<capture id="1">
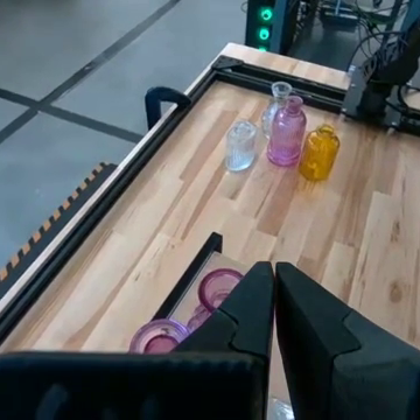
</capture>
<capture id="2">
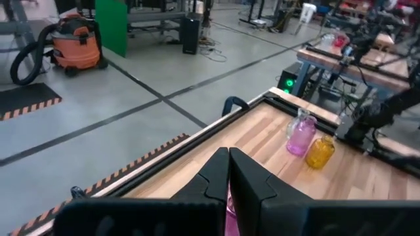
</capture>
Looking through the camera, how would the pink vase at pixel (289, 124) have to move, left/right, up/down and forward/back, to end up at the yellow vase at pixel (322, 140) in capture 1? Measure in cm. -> 5.8 right, then 3.1 down, then 1.0 back
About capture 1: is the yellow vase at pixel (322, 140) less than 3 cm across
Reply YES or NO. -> NO.
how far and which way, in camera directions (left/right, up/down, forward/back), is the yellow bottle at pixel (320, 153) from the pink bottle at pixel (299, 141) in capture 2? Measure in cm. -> 4.3 right, then 3.0 down, then 4.2 back
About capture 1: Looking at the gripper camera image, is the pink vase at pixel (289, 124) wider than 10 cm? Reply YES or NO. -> NO.
